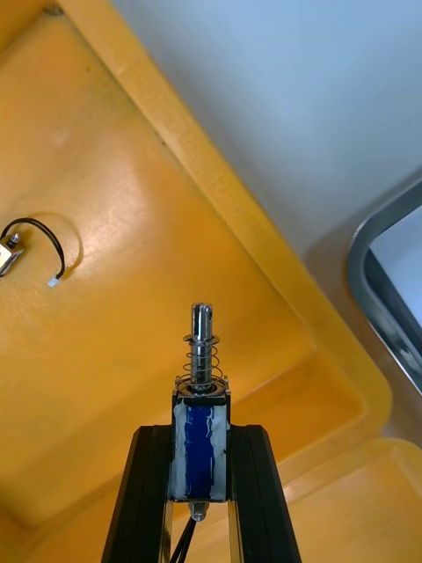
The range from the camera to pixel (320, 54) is 19.1 centimetres.
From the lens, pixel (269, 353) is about 24.4 centimetres away.
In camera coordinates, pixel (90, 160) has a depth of 21.1 centimetres.
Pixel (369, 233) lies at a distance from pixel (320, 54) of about 10.4 centimetres.
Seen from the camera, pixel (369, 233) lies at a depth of 19.3 centimetres.
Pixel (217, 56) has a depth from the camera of 19.4 centimetres.
